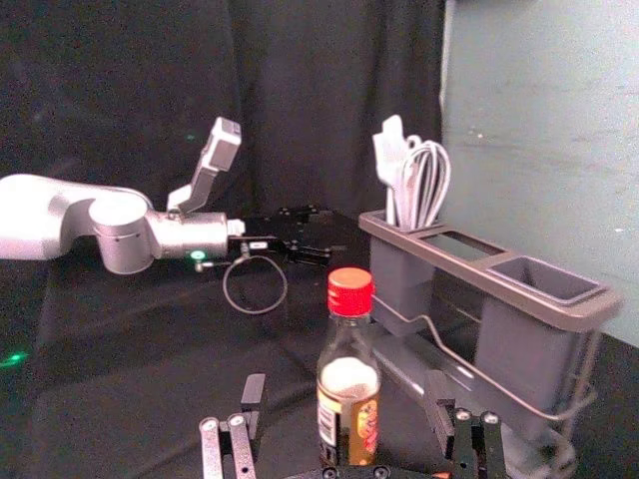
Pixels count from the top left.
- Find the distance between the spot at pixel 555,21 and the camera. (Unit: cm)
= 72
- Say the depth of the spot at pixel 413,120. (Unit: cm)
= 97
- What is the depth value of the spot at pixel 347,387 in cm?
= 26
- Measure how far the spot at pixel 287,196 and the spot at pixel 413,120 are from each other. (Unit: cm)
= 37
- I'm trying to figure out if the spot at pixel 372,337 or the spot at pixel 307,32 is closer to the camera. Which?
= spot at pixel 372,337
